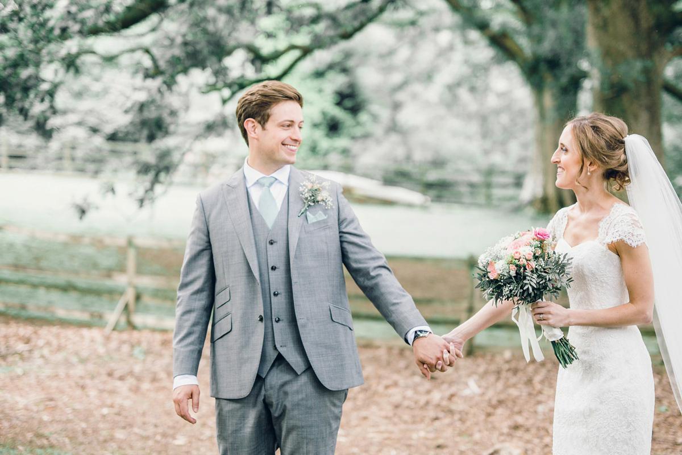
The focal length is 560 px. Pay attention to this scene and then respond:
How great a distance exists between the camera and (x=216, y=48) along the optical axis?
255 inches

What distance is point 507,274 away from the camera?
259cm

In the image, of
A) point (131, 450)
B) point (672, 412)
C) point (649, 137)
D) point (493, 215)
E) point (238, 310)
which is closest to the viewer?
point (238, 310)

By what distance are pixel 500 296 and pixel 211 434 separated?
3134 mm

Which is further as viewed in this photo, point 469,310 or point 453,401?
point 469,310

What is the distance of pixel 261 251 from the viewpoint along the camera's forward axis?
8.38ft

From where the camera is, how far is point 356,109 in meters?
25.0

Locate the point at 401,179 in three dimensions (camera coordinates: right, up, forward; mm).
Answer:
(2533, 2010, 23641)

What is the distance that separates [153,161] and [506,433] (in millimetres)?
4988

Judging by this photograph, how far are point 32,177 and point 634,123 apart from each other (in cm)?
1097

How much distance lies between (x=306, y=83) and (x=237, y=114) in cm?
2151

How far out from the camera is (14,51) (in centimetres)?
541

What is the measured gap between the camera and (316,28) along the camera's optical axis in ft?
25.6

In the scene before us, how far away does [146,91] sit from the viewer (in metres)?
6.58

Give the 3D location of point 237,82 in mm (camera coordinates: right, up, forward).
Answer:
(-1278, 1800, 7000)

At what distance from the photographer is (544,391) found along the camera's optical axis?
18.9ft

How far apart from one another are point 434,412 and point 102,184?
4.47 m

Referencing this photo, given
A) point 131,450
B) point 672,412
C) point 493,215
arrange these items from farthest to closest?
point 493,215 → point 672,412 → point 131,450

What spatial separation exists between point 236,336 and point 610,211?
180cm

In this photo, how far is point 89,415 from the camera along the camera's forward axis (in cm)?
480

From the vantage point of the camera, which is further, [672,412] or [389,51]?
[389,51]

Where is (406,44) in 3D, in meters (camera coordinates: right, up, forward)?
(2.51, 7.08, 21.83)

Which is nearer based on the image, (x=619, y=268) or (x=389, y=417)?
(x=619, y=268)
